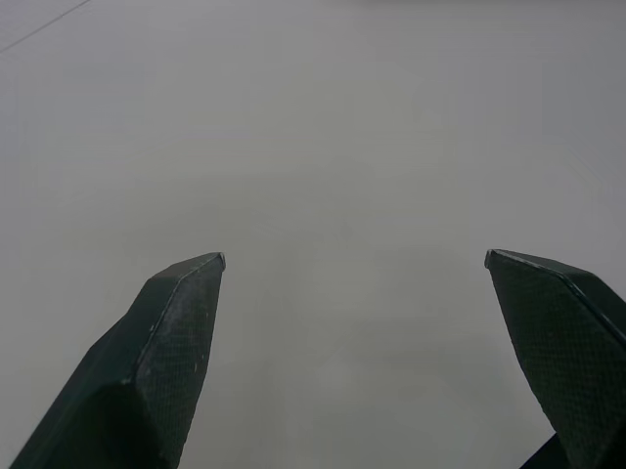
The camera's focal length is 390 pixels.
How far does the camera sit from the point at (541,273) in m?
0.076 m

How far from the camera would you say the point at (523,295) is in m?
0.083 m

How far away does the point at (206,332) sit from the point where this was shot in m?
0.086 m

